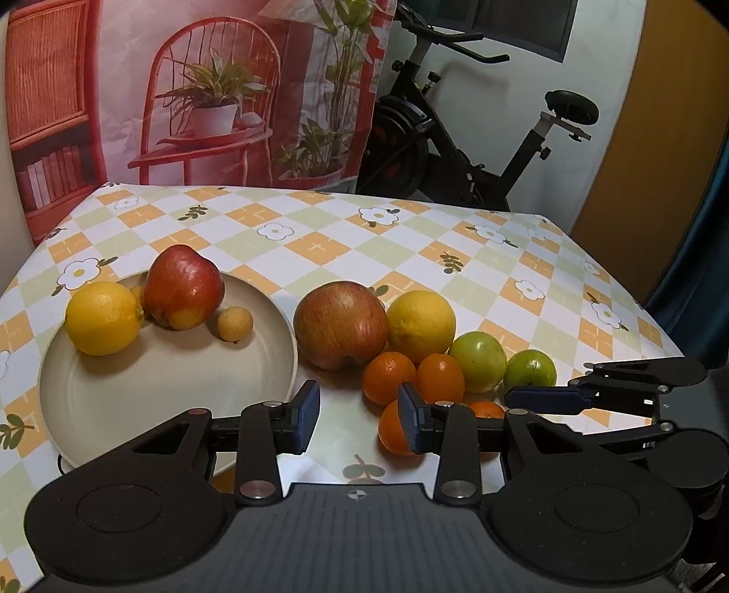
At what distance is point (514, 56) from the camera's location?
1.06 metres

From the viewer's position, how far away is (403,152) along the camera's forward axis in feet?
4.31

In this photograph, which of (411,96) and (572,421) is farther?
(411,96)

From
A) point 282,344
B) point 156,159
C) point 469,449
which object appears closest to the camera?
point 469,449

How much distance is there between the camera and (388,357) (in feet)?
0.73

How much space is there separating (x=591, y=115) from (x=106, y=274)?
130.4cm

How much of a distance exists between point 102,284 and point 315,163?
1080 mm

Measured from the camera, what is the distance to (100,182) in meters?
0.55

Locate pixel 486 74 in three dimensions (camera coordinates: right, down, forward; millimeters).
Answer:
(576, -1044, 1177)

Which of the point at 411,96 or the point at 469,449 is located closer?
the point at 469,449

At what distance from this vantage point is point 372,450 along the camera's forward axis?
0.672 ft

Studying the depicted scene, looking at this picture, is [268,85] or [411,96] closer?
[268,85]

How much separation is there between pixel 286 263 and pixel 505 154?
1.37 m

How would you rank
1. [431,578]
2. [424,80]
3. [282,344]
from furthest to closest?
[424,80] → [282,344] → [431,578]

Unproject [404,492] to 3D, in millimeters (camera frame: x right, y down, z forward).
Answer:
(9, 36, 60)

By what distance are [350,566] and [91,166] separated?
32.15 inches

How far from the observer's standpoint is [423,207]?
1.734 feet

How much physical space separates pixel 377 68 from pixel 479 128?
1.797 feet

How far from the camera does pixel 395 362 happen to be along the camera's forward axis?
0.22 metres

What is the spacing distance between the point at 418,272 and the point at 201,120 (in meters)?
0.71

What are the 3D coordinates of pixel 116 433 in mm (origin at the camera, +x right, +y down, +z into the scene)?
(-153, 79, 166)

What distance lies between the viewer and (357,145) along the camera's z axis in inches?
49.91

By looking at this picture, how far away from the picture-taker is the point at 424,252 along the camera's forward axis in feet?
1.34
